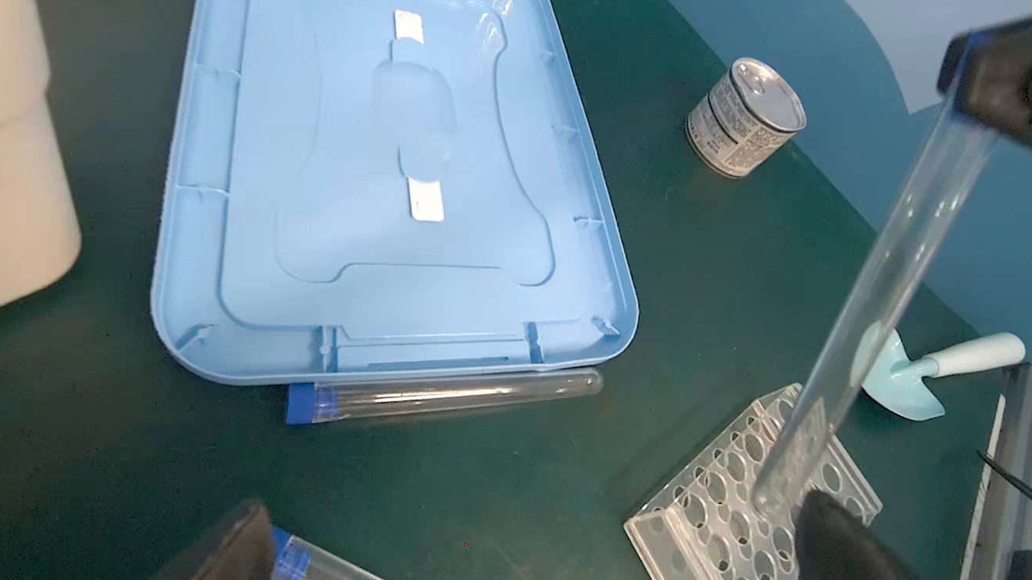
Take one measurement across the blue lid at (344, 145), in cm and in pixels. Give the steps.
True span ≈ 24.7 cm
Opposite edges: (176, 124), (602, 179)
Apparent span = sqrt((602 - 176)^2 + (179 - 124)^2) = 430 px
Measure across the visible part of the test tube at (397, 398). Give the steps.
True span ≈ 15.8 cm
Opposite edges: (287, 404), (601, 388)
Apparent span = sqrt((601 - 287)^2 + (404 - 388)^2) = 314 px
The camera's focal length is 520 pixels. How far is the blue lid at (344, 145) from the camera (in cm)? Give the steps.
Depth = focal length * true span / apparent span = 520 * 24.7 / 430 = 29.9 cm
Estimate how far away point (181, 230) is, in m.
0.233
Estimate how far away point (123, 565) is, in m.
0.180
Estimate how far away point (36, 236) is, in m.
0.177
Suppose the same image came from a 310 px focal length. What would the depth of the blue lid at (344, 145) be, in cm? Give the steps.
Depth = focal length * true span / apparent span = 310 * 24.7 / 430 = 17.8 cm
